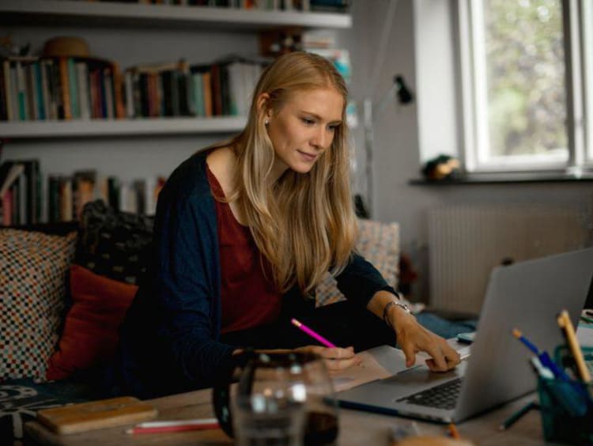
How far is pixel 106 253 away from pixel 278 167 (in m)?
0.68

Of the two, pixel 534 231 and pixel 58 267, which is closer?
pixel 58 267

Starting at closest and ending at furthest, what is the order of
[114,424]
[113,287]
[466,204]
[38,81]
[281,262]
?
[114,424]
[281,262]
[113,287]
[38,81]
[466,204]

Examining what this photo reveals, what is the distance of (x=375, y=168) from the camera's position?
4.51 meters

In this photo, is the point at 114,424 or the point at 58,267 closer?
the point at 114,424

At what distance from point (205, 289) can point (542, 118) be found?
9.19 feet

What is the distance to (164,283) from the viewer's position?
1.50m

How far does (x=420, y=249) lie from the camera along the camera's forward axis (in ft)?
14.3

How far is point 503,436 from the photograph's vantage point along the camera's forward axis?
2.99ft

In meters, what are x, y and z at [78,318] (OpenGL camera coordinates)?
(-0.60, -0.26, -2.14)

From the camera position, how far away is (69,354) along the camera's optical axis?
82.7 inches

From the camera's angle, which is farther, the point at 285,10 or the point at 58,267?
the point at 285,10

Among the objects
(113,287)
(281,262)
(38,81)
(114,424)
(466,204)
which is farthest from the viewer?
(466,204)

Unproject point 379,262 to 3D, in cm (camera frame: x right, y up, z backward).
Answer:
(28, -13, -264)

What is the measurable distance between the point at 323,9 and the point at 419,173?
105 centimetres

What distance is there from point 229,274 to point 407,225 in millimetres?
2738

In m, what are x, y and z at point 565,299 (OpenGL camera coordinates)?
(0.38, -0.11, -1.10)

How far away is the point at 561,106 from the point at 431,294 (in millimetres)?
1186

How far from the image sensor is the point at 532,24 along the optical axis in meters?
3.87

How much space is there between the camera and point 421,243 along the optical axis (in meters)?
4.33

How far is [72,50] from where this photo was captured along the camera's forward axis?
3.24 metres

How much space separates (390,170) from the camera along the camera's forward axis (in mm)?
4418

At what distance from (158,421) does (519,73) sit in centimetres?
341
